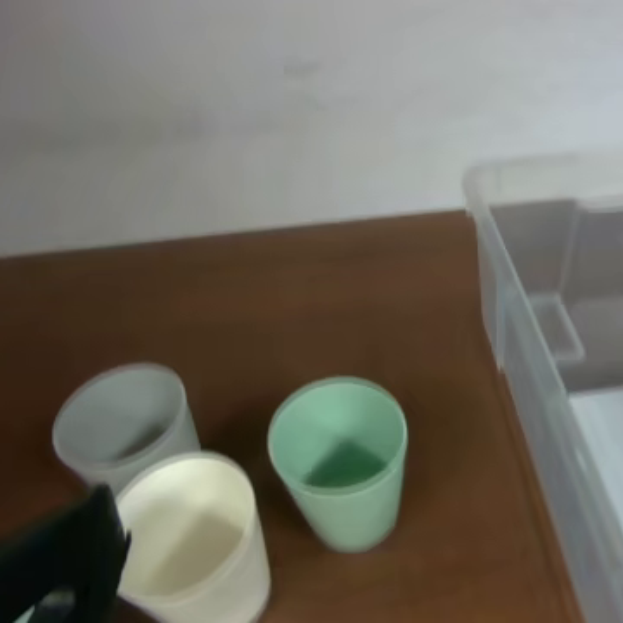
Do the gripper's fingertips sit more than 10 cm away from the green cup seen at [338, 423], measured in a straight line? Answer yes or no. Yes.
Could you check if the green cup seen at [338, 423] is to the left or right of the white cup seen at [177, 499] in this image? Right.
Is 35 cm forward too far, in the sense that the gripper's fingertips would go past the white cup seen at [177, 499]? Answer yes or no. Yes.
